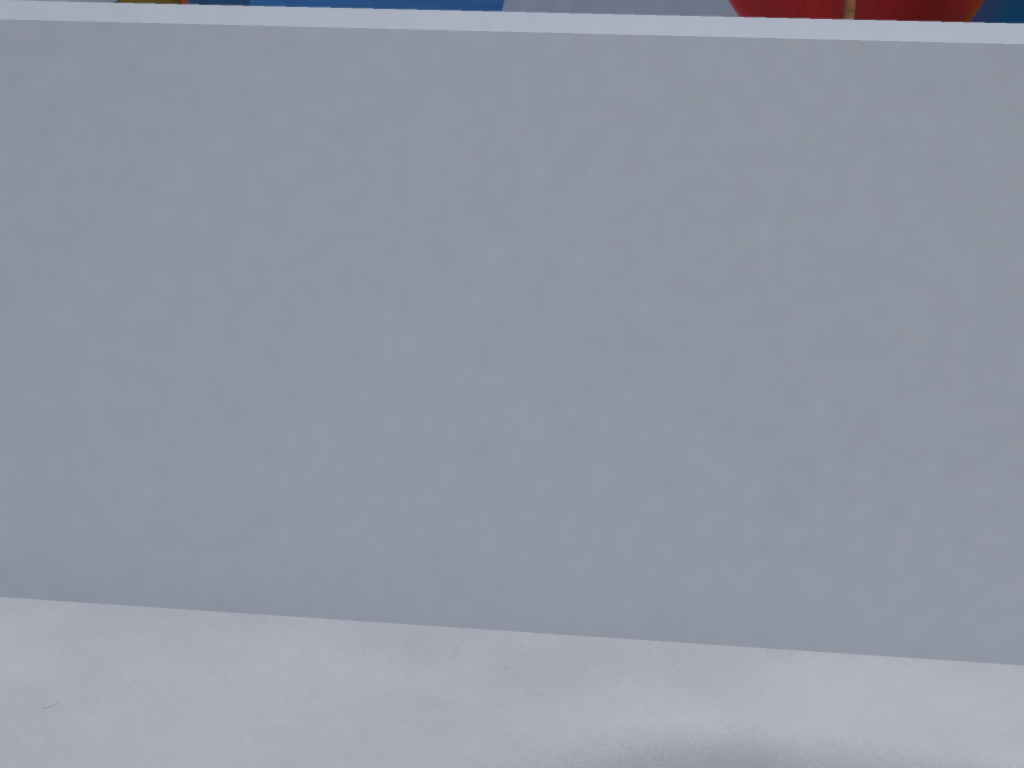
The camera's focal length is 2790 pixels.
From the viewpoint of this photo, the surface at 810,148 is 49.5 cm away.
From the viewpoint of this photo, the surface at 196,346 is 53.4 cm away.
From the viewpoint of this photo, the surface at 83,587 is 56.0 cm away.
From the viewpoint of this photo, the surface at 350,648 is 53.9 cm away.
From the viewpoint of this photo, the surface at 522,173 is 50.8 cm away.
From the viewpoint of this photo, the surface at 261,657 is 53.7 cm away.
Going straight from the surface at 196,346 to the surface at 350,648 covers 6.5 cm.
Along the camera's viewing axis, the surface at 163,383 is 53.9 cm out.
